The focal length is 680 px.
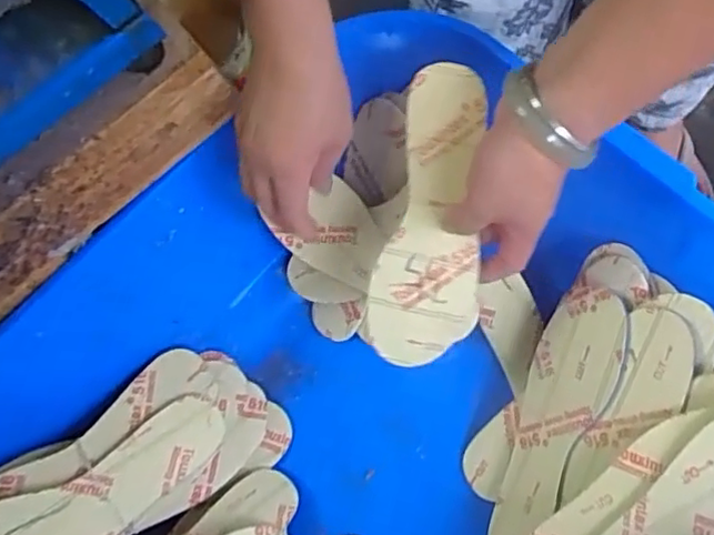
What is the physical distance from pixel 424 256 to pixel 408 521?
0.248 metres

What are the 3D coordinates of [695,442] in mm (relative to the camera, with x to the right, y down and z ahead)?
(226, 117, 439)

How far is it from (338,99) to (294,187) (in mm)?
65

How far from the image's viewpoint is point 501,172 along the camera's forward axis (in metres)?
0.380

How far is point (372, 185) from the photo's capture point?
57.7 cm

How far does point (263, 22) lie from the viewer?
404 millimetres

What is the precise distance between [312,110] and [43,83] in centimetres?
15.7

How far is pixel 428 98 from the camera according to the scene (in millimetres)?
428

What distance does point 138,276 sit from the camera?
0.577 metres

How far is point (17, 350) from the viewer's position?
0.562 m

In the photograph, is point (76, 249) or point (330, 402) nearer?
point (76, 249)

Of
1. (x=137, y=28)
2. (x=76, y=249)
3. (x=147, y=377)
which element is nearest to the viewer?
(x=137, y=28)

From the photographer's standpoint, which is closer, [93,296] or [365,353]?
[93,296]

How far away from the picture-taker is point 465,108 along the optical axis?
0.423 metres

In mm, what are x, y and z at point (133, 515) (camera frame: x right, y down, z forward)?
(-165, 186, 574)

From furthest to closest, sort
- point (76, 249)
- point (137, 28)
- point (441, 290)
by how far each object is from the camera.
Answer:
point (76, 249), point (441, 290), point (137, 28)

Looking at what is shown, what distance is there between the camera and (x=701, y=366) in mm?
453

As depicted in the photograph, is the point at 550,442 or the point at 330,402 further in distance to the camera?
the point at 330,402

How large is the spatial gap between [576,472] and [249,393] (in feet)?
0.938

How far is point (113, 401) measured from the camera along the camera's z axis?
0.630 m

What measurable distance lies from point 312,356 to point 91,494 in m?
0.195

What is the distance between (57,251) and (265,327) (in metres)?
0.192

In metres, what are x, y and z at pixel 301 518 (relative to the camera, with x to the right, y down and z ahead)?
(-0.043, 0.210, 0.614)
